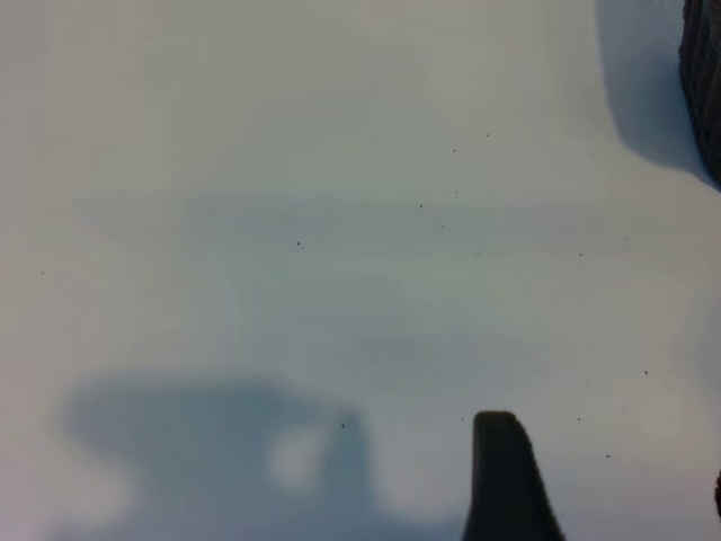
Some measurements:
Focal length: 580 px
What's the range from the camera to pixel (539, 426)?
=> 30.6 cm.
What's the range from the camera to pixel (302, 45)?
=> 43.6 cm.
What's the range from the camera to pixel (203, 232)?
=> 35.3 cm.
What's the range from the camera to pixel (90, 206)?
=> 35.7 cm.
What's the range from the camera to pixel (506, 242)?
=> 36.0 cm.
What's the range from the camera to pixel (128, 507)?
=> 27.6 cm.
